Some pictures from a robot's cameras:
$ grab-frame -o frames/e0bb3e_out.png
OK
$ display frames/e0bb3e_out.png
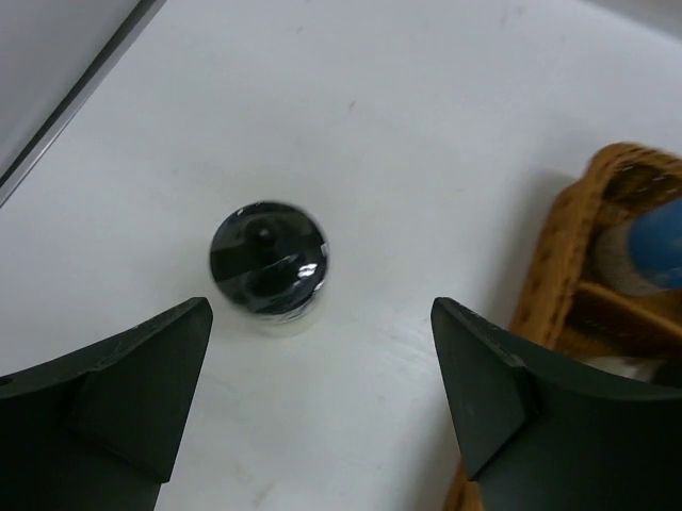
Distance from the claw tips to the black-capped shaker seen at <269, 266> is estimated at 6.6 centimetres.
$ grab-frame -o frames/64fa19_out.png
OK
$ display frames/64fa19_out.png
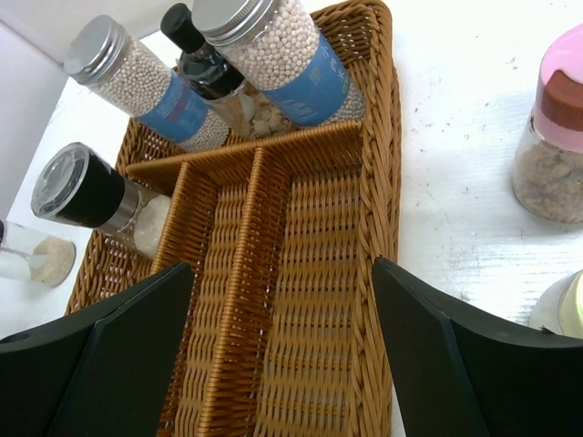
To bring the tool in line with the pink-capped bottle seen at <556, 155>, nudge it right.
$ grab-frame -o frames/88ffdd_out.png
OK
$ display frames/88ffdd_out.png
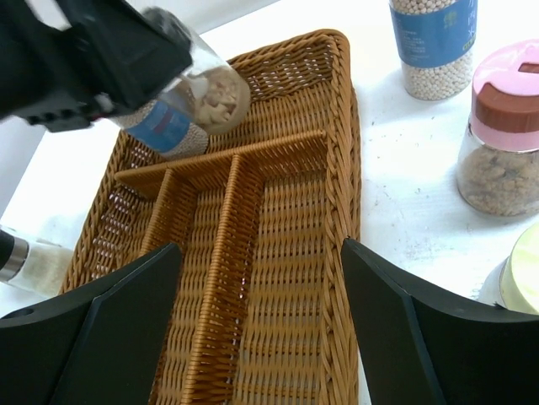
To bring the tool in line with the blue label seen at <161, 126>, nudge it left.
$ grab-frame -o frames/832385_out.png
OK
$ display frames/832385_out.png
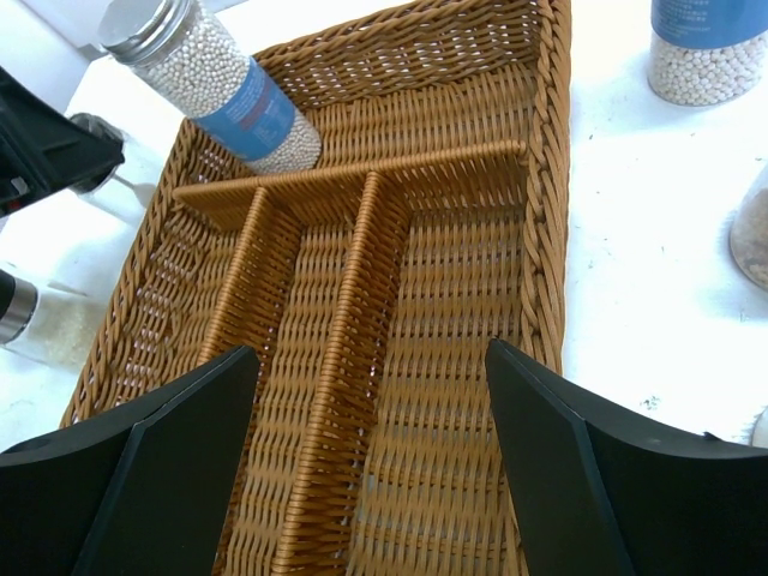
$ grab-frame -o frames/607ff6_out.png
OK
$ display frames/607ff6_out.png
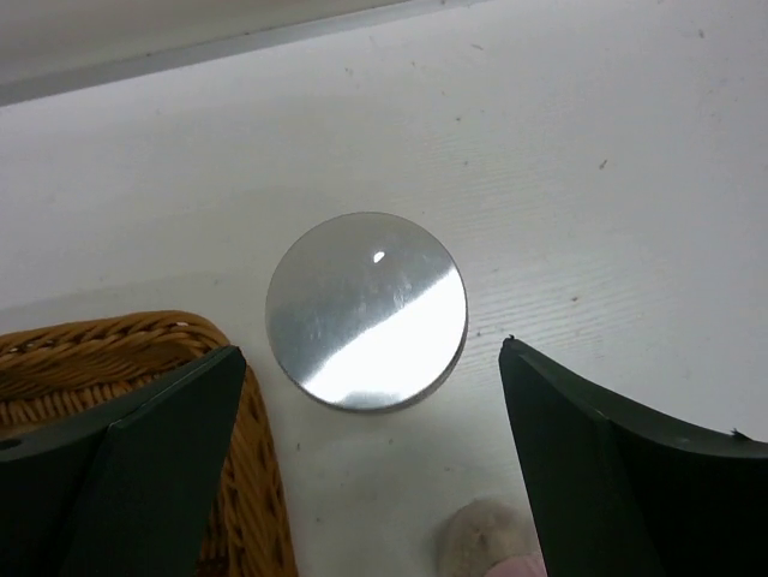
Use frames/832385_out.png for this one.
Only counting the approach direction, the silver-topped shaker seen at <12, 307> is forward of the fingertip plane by 12.6 centimetres.
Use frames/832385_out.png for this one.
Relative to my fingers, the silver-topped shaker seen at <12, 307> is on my left.
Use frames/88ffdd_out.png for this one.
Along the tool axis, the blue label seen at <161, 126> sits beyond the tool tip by 20.8 centimetres.
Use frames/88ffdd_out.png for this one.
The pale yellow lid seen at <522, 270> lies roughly 10.5 centimetres from the fingertips.
